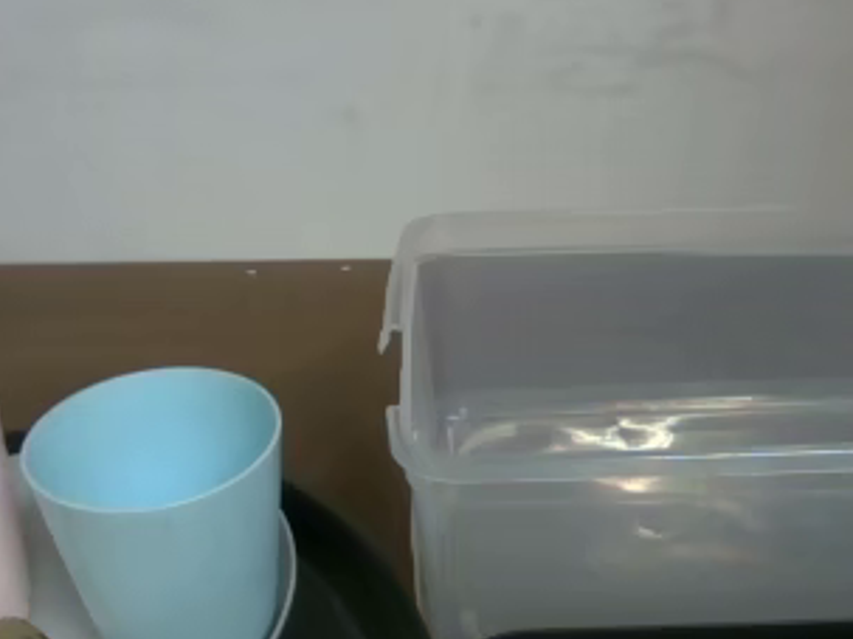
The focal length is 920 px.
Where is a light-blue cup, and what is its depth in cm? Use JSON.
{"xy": [153, 451], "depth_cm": 32.0}
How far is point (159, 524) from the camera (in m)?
0.26
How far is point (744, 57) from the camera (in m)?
0.57
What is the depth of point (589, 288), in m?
0.41
